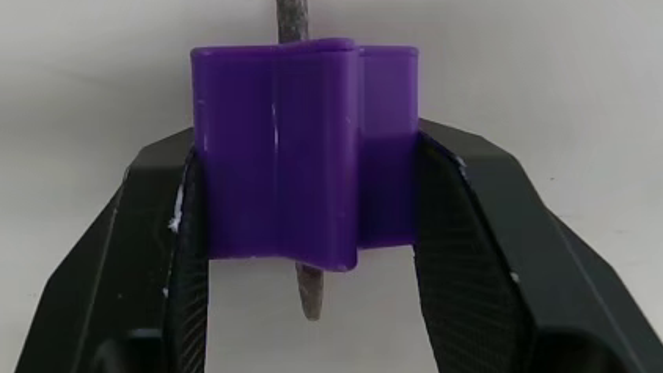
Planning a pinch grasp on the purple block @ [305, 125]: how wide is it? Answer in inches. 1.2 inches
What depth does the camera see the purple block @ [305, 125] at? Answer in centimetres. 8.0 centimetres
